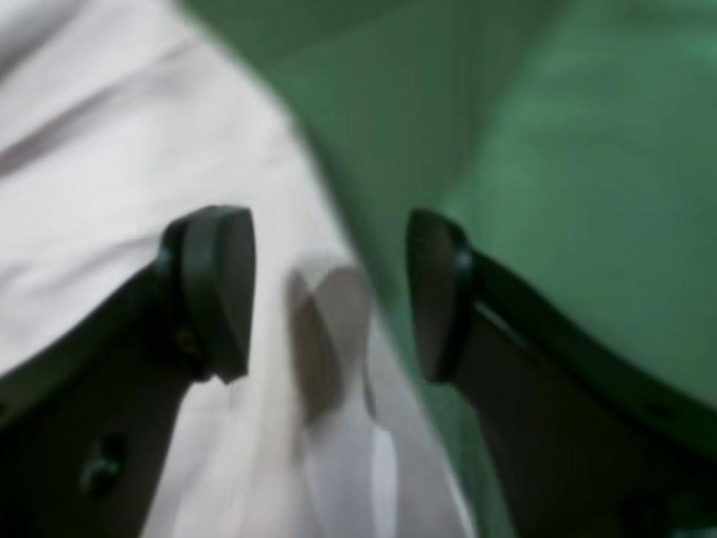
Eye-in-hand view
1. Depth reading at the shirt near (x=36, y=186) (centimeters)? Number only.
14.9
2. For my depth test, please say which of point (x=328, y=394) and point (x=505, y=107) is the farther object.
point (x=505, y=107)
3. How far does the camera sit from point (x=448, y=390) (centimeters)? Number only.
14.4
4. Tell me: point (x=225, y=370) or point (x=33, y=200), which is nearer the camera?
point (x=225, y=370)
